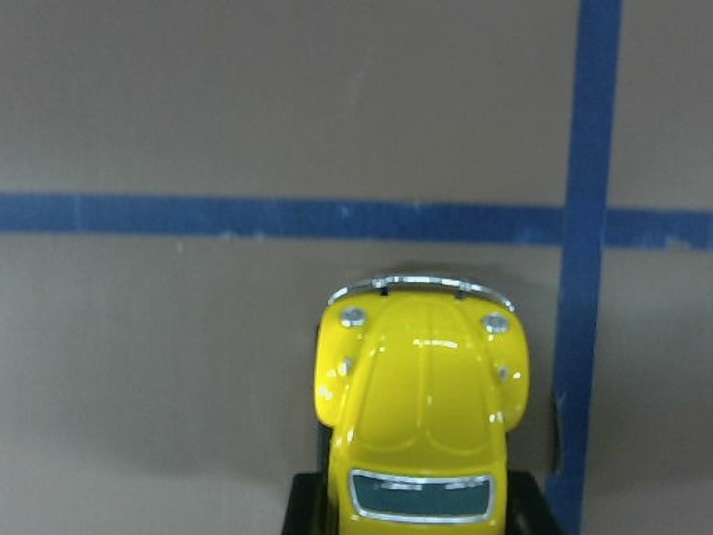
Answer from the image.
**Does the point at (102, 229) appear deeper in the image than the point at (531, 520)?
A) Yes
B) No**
A

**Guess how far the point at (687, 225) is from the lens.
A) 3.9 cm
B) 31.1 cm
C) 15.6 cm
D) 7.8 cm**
C

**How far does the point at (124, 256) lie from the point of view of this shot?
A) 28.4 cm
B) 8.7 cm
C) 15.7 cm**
C

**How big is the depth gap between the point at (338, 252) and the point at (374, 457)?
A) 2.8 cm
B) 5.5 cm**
A

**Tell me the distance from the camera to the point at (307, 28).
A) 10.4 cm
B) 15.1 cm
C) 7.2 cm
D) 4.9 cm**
B

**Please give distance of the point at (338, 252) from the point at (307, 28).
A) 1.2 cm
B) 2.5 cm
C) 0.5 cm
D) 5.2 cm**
D

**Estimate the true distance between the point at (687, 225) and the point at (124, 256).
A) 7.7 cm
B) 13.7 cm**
B

